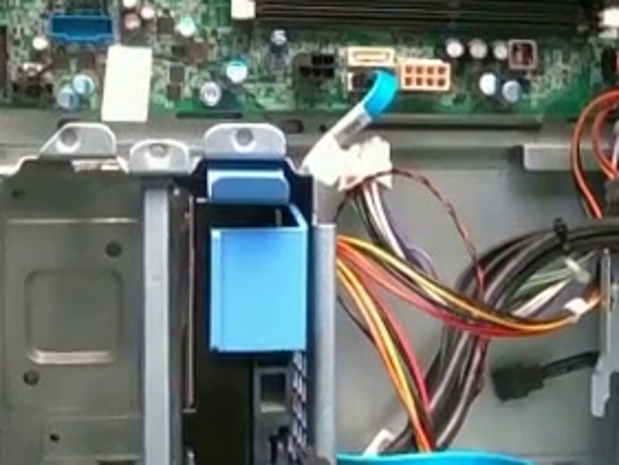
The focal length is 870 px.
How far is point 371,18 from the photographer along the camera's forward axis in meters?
0.328

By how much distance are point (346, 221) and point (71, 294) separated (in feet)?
0.363

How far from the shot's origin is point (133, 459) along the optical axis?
34.1 centimetres

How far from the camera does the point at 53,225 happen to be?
33.2cm

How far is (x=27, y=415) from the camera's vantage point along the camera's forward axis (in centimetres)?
33.5

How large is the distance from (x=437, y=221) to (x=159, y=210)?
190 millimetres

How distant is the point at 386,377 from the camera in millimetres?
353

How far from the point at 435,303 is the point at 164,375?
4.67 inches

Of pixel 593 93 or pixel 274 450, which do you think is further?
pixel 593 93

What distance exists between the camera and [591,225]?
0.310 m

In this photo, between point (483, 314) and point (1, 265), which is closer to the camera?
point (483, 314)

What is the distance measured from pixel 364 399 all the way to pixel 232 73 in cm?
13.8

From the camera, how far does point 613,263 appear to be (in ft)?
1.027

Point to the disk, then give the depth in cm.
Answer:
(252, 280), 18.8 cm

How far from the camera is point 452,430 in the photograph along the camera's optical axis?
0.295 metres

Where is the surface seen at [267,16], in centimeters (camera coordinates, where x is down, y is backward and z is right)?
(-8.0, -32.0, -1.6)

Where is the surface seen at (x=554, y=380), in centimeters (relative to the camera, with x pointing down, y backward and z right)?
(6.1, -37.5, 10.2)

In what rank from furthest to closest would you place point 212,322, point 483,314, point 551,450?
point 551,450
point 483,314
point 212,322
